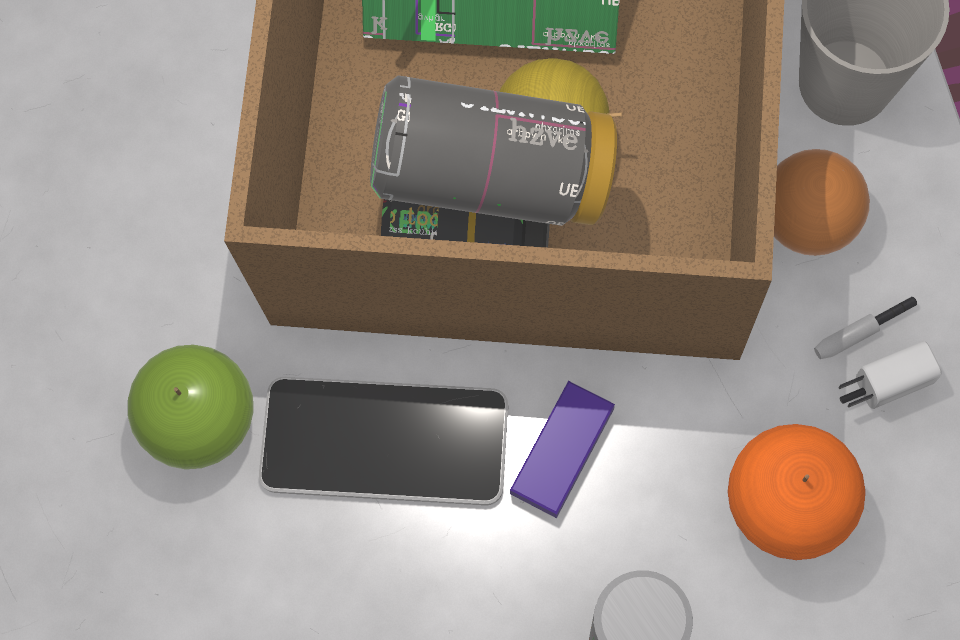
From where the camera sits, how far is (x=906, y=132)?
1.166 meters

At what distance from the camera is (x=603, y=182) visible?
102.3 centimetres

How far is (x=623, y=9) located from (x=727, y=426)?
291 millimetres

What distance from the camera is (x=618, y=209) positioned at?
3.790ft

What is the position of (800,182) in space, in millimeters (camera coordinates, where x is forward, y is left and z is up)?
(1091, -196, 84)

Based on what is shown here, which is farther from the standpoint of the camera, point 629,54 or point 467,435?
point 629,54

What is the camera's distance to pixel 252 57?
1.012m

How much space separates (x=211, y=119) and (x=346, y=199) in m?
0.109

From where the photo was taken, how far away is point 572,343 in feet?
3.688

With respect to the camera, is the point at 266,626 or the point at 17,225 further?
the point at 17,225

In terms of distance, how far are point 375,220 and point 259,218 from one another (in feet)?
0.466

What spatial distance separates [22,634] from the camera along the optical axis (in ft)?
3.600

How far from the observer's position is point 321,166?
3.843ft

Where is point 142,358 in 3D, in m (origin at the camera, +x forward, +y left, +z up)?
(1.143, 0.216, -0.025)

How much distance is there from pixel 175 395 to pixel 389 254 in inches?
6.90

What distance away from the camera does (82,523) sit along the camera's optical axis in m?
1.115
